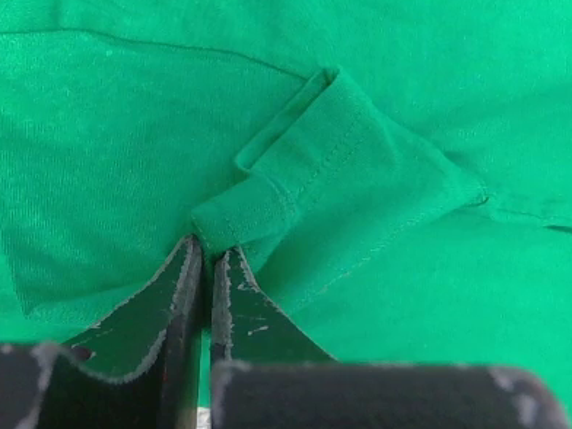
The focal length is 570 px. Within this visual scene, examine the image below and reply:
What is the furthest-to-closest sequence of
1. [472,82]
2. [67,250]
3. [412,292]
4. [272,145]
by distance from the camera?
1. [412,292]
2. [472,82]
3. [272,145]
4. [67,250]

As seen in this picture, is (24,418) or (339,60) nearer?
(24,418)

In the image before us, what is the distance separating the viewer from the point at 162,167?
0.730 feet

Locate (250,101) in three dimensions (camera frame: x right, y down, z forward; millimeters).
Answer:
(-15, -46, 228)

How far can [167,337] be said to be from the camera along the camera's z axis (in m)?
0.084

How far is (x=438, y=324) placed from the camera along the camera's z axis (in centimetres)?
29.4

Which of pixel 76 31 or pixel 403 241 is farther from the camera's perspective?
pixel 403 241

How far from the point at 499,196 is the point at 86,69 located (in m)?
0.196

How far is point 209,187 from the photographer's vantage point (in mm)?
231

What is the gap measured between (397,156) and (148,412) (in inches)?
8.17

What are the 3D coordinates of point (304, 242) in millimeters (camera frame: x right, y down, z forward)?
(7, 12, 241)

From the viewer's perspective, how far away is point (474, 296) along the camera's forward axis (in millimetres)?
298

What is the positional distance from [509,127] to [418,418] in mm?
260

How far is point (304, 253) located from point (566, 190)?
0.474 ft

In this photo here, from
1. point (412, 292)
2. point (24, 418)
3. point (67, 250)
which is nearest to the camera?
point (24, 418)

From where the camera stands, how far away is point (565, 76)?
0.267m

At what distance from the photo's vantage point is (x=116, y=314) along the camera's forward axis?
9.3cm

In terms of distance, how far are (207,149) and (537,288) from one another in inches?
7.64

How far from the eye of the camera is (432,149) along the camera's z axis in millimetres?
257

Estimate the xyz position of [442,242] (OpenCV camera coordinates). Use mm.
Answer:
(74, 13, 281)

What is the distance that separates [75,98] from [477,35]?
0.565ft

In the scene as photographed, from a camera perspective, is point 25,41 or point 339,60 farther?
point 339,60

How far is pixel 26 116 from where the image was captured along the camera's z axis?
19.7 cm
